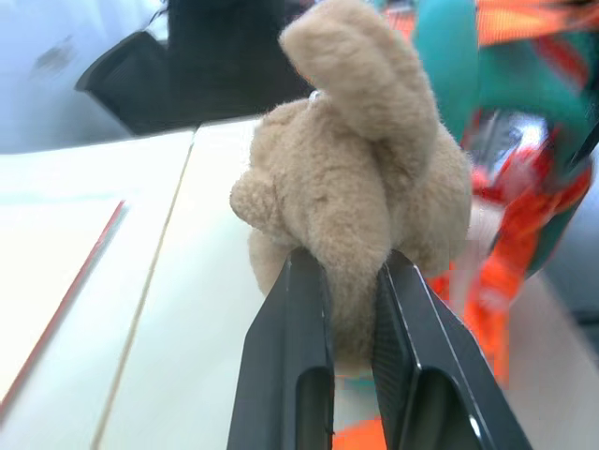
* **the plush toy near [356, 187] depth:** 7.6 cm
